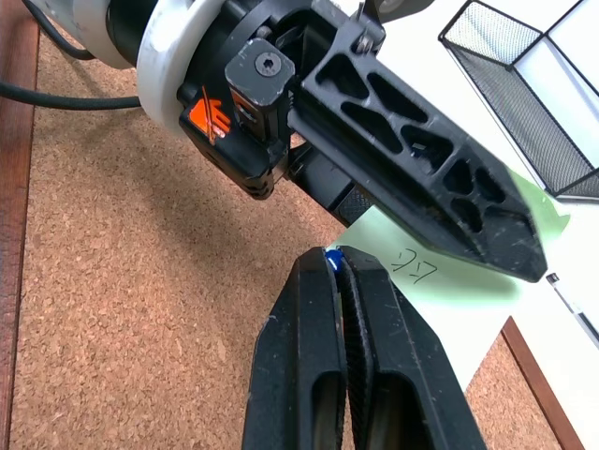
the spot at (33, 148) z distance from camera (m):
0.16
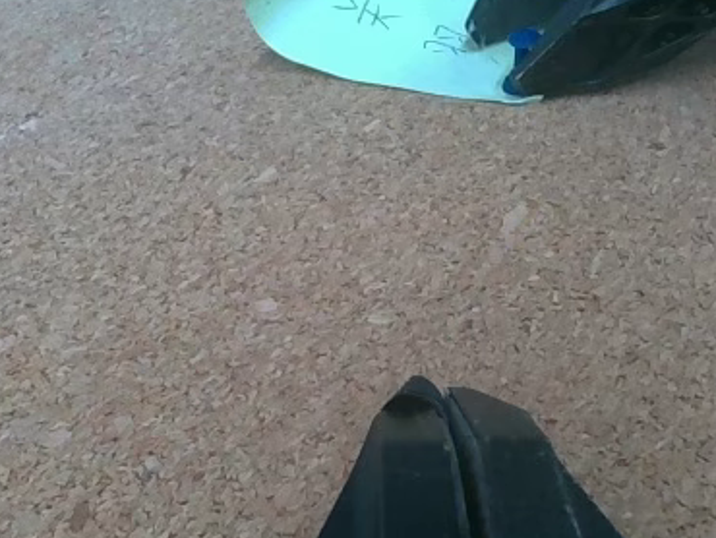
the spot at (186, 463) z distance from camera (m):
0.10
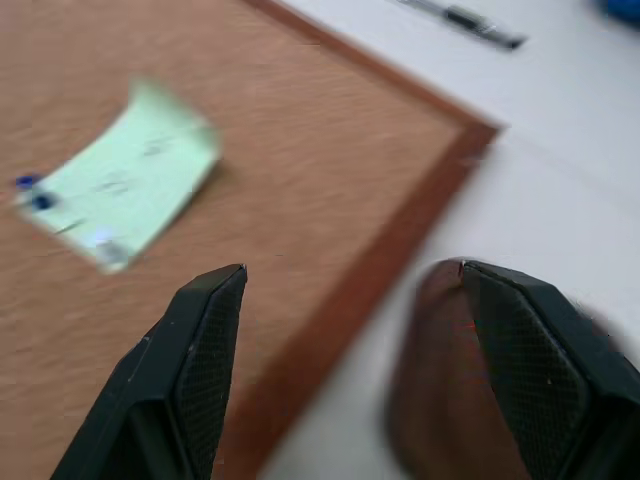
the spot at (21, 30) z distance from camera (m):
0.20
